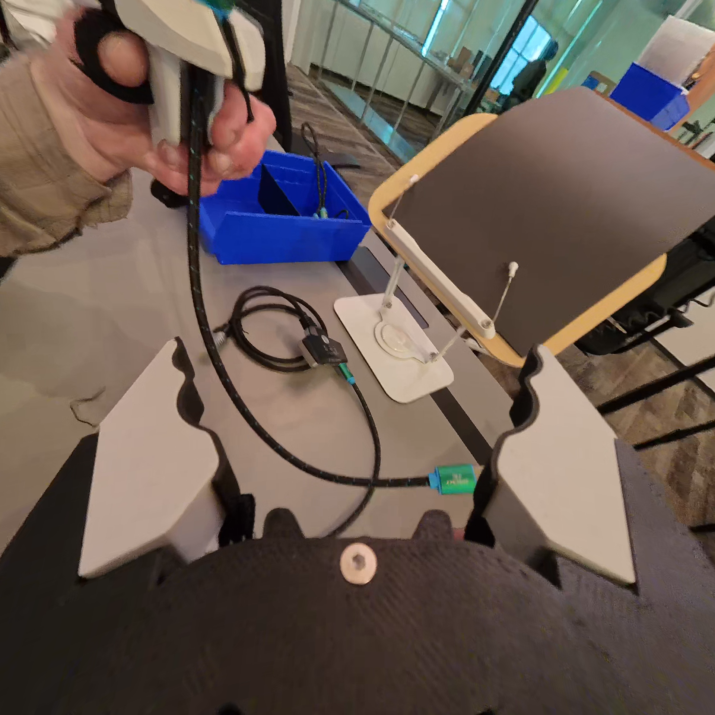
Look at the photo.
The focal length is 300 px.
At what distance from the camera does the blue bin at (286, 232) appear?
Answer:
48.9 cm.
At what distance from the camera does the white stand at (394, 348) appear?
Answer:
52.7 cm.
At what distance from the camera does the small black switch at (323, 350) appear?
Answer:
40.9 cm.
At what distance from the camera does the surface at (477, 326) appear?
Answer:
36.9 cm.
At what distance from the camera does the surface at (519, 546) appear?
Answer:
6.3 cm.
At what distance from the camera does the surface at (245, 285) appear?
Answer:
48.6 cm.
